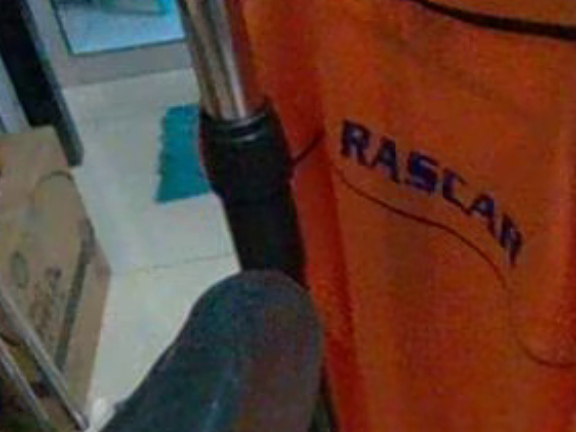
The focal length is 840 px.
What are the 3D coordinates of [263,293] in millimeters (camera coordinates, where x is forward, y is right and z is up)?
(91, -2, -8)

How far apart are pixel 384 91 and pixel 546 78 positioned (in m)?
0.089

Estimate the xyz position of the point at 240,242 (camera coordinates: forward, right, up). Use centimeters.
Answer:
(33.2, -1.7, -1.0)

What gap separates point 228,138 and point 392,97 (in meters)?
0.094

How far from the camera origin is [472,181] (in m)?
0.361

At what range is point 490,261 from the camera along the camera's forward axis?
0.375 meters

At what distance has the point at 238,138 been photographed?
0.309 meters

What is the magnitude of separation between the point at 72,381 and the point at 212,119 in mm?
915

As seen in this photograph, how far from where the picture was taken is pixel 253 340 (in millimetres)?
81

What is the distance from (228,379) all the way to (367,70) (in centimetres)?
31.1

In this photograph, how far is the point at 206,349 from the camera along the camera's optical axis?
80 mm

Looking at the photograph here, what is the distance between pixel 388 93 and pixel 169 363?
0.999 ft

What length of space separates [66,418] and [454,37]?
79.7 centimetres

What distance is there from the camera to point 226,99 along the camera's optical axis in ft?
0.994

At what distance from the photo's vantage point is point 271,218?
0.322m

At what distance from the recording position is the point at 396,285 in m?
0.437

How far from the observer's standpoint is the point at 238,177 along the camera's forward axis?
1.034 ft

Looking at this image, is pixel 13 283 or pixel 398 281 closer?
pixel 398 281

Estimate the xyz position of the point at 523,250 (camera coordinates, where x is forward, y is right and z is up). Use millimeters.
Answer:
(347, 100, -15)
